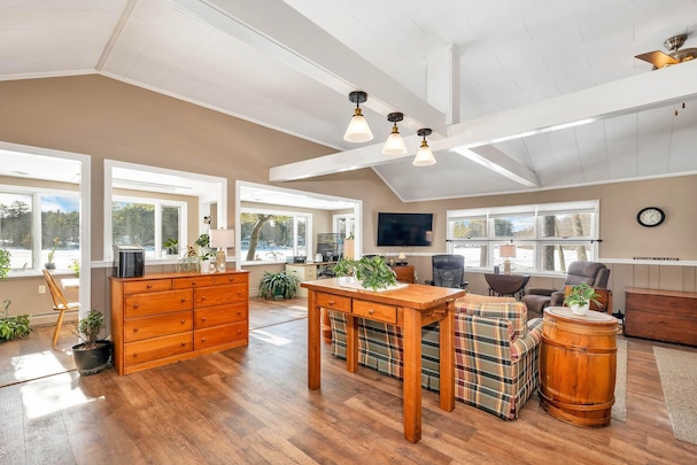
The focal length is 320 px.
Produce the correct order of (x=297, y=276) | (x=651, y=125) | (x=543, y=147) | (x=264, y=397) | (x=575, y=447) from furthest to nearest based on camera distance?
(x=297, y=276) > (x=543, y=147) > (x=651, y=125) > (x=264, y=397) > (x=575, y=447)

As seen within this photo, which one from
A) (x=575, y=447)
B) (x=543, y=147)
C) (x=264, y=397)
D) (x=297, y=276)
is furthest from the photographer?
(x=297, y=276)

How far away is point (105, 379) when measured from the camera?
115 inches

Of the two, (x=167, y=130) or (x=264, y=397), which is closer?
(x=264, y=397)

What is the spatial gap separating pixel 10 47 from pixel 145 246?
15.8 ft

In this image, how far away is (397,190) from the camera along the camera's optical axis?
277 inches

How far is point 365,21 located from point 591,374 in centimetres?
303

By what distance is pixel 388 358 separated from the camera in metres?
2.99

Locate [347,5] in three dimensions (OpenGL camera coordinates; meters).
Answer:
(-0.01, 1.67, -2.38)

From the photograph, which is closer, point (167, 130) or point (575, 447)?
point (575, 447)

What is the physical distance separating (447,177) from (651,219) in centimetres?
301

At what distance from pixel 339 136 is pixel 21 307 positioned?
17.7 feet

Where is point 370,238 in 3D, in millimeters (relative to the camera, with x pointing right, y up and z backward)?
(436, -116, -6508)

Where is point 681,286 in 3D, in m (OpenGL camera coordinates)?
(4.59, -0.74, -4.49)

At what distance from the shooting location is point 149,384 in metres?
2.82

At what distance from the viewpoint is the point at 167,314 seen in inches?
128

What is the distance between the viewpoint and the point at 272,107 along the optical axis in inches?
166

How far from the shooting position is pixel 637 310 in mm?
4266

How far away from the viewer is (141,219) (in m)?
6.51

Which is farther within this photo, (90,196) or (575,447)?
(90,196)

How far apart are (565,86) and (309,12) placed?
271cm

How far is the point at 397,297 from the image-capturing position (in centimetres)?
212

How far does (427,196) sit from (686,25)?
14.9 feet
